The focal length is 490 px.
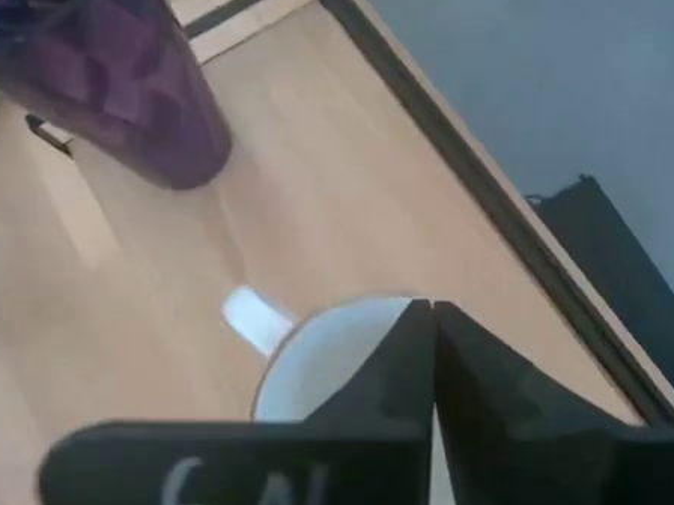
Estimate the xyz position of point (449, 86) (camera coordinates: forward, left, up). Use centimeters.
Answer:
(134.9, -31.9, 47.1)

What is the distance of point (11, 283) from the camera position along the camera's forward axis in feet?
1.59

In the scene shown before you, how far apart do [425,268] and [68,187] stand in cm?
39.2

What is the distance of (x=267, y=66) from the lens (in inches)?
13.22

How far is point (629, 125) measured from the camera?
4.087ft

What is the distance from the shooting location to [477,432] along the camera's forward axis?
2.71 inches

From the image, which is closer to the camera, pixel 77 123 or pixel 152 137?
pixel 77 123

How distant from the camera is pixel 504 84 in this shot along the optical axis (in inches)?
52.27

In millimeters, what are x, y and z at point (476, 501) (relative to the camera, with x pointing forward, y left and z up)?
(70, -21, -37)

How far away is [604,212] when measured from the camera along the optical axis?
2.393 ft

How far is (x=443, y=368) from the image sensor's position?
0.287 ft

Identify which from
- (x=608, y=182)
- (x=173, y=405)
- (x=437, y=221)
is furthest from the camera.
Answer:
(x=608, y=182)

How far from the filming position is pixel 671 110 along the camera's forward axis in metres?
1.24

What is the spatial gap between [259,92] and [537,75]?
1233 mm

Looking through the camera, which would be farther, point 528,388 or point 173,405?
point 173,405

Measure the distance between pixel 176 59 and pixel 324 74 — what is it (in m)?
0.12

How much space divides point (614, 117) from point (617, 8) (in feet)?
1.21

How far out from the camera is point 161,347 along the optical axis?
44.9 cm

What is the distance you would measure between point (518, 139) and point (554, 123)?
11.2cm

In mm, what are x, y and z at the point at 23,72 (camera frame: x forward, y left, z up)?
(192, 115, 67)

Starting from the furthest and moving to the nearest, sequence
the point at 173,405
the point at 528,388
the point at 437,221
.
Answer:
the point at 173,405 → the point at 437,221 → the point at 528,388

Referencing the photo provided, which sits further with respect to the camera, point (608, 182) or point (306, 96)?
point (608, 182)

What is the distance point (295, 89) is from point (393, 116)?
69 mm
